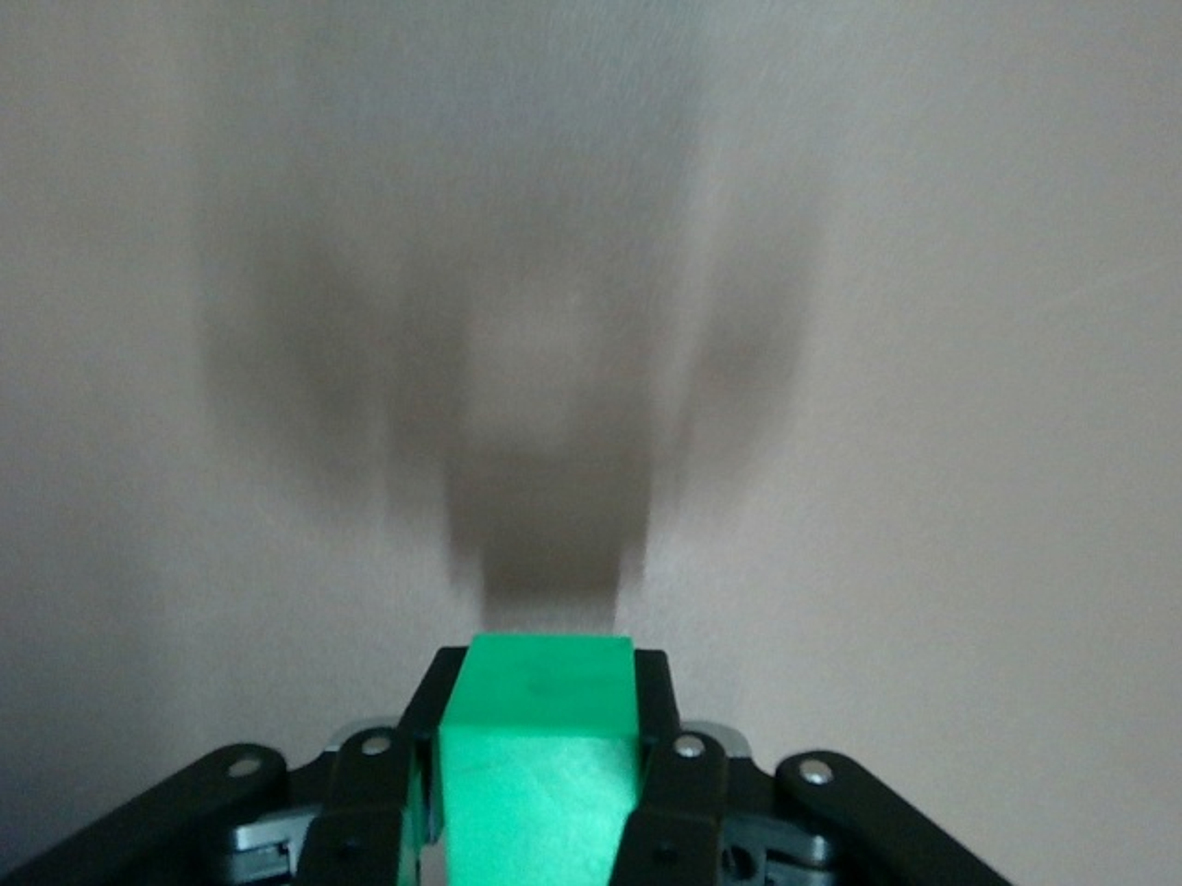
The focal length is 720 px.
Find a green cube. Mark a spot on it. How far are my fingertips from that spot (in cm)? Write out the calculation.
Where the fingertips would meet: pixel (551, 721), depth ≈ 16.4 cm
Green cube: pixel (540, 733), depth ≈ 12.0 cm
Ahead = object depth - fingertip depth = 12.0 - 16.4 = -4.4 cm
Right of the fingertips ≈ 0.1 cm
Down from the fingertips ≈ -1.5 cm
Total distance = sqrt(ahead^2 + right^2 + down^2) = sqrt((-4.4)^2 + 0.1^2 + (-1.5)^2) = 4.6 cm
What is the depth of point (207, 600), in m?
0.189
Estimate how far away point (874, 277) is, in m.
0.172
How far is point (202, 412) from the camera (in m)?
0.179
